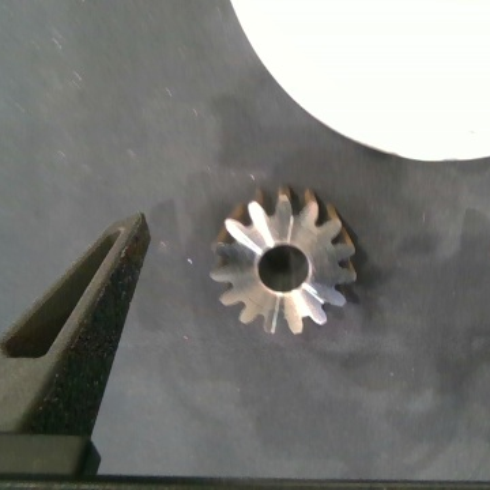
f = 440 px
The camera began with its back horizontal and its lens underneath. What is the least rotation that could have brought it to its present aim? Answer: 18°
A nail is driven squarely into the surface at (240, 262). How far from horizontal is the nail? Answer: 84°
